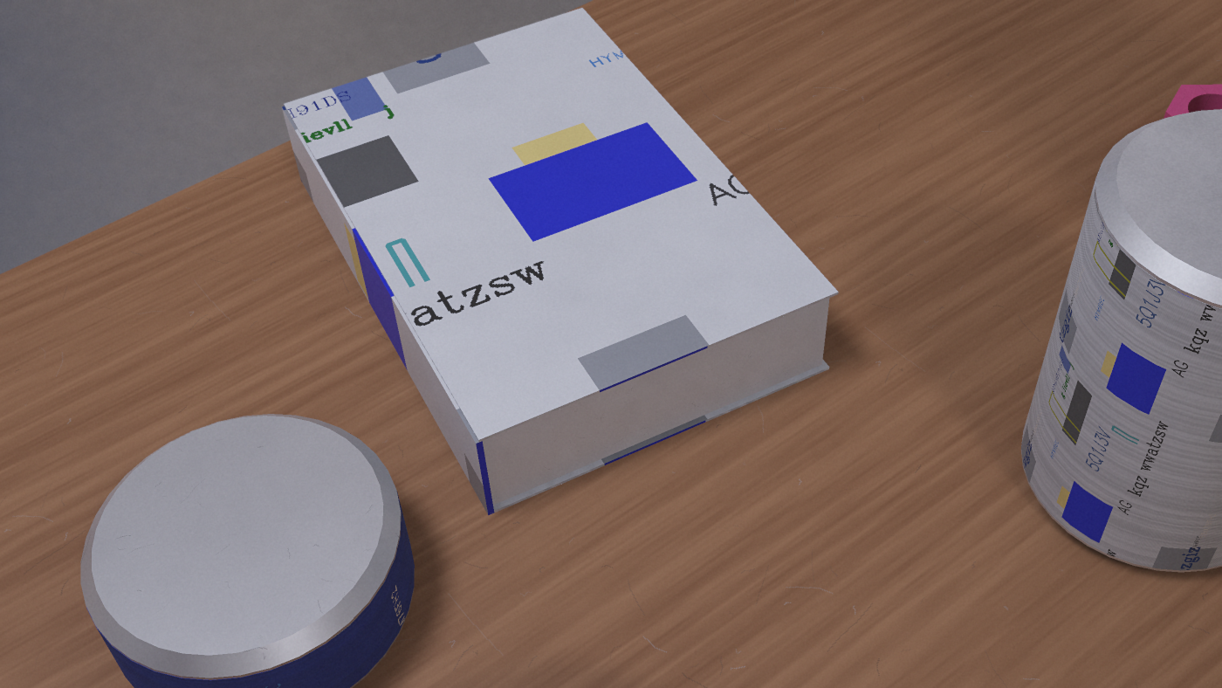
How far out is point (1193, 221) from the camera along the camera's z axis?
32.6cm

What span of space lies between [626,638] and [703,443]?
7.2cm

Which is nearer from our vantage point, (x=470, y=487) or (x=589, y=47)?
(x=470, y=487)

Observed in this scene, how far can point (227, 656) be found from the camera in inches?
13.49

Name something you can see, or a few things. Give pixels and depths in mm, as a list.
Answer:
- can (250, 560): 361 mm

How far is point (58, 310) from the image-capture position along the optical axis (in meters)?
0.477

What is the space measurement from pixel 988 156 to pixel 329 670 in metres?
0.305

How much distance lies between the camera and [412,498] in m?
0.416

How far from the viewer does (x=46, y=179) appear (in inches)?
72.46

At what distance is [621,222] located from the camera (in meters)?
0.444

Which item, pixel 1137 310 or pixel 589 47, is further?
pixel 589 47

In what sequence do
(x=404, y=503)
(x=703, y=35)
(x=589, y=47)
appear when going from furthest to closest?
1. (x=703, y=35)
2. (x=589, y=47)
3. (x=404, y=503)

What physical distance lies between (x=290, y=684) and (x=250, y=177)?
232 mm

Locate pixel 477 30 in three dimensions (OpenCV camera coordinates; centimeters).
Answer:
(-19.7, -46.2, 203.7)

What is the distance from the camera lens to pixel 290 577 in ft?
1.171

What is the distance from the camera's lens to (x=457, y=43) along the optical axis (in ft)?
6.617

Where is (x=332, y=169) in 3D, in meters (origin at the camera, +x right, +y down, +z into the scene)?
(-0.094, -0.059, 0.467)

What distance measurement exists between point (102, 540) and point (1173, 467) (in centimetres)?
28.0
